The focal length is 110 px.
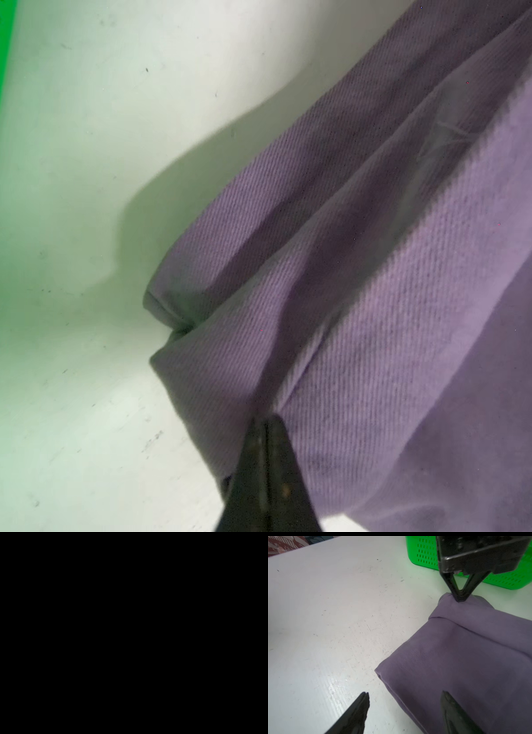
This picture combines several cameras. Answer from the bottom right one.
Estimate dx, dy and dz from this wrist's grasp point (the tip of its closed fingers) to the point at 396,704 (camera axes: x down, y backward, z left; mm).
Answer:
(52, -79, 8)

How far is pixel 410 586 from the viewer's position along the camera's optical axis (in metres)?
0.276

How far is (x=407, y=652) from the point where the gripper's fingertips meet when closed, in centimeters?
7.4

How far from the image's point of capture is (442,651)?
0.169 m

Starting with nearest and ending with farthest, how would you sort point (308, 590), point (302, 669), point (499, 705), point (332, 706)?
point (499, 705) → point (332, 706) → point (302, 669) → point (308, 590)

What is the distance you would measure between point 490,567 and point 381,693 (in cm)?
20.1

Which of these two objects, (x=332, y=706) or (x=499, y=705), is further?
(x=332, y=706)

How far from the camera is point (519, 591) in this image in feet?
0.864

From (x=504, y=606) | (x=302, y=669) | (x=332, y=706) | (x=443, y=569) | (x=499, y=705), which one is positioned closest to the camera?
(x=443, y=569)

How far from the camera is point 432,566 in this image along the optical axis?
0.952 feet

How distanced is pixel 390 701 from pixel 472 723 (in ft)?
0.448

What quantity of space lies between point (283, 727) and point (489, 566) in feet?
1.030

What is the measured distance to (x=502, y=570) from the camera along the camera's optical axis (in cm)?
9.8

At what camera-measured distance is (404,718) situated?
6.54 inches

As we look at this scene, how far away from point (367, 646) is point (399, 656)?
0.268 feet

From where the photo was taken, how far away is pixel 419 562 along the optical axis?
0.294 meters

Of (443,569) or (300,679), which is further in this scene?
(300,679)

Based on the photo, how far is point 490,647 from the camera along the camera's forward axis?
0.561 feet

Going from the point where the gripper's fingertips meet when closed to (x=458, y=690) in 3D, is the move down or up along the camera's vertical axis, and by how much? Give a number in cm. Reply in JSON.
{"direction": "down", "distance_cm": 2.3}

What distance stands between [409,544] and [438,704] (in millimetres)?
316

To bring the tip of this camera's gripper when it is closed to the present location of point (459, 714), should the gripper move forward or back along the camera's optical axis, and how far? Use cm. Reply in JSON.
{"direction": "back", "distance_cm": 2.8}

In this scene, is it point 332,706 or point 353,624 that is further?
point 353,624

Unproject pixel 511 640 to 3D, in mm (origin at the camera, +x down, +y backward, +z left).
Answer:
(8, -159, -167)

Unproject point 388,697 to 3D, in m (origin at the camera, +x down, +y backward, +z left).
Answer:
(0.092, -0.178, 0.018)

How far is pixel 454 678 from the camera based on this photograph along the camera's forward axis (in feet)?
0.518

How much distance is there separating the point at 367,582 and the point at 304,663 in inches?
8.18

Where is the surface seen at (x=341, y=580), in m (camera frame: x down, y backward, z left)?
(-0.131, -0.291, 0.148)
